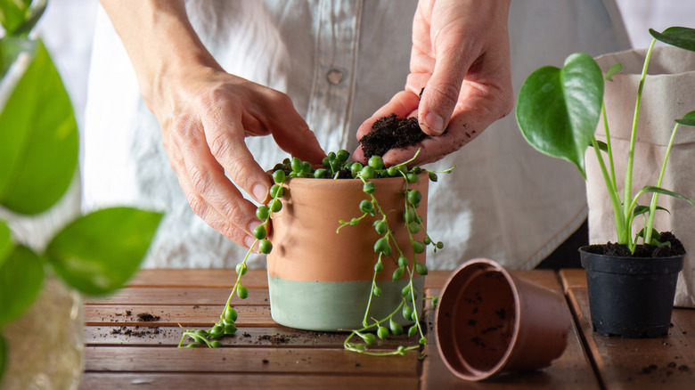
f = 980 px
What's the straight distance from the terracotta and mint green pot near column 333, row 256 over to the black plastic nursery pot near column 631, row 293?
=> 24.6 centimeters
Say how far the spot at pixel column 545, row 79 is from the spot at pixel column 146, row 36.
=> 49.4 centimeters
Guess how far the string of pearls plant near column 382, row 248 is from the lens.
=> 79.7 centimeters
